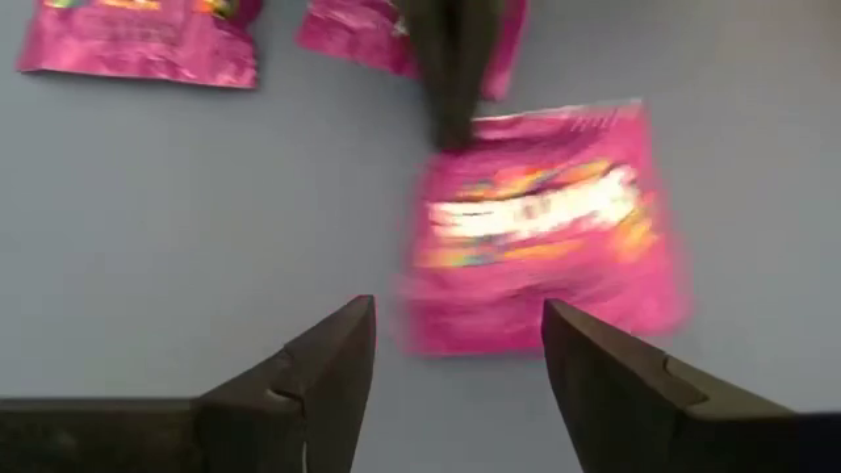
If this image loads line by line from the top down, which of the magenta packet at 351,28 or the magenta-pink candy packet at 542,225 appears on screen first?
(A) the magenta-pink candy packet (B) the magenta packet
B
The arm sets a ruler down so it separates the magenta-pink candy packet at 542,225 from the magenta packet at 351,28. Which side of the ruler is the magenta-pink candy packet at 542,225 on in the image, left or right?
(A) right (B) left
A
Suppose the robot is aiming for the magenta-pink candy packet at 542,225 but is positioned above the magenta packet at 351,28 by mistake. To fix this, should it move left or right?
(A) right (B) left
A
Would a line sliding down from the top of the photo reach the magenta-pink candy packet at 542,225 before the magenta packet at 351,28?
(A) no (B) yes
A
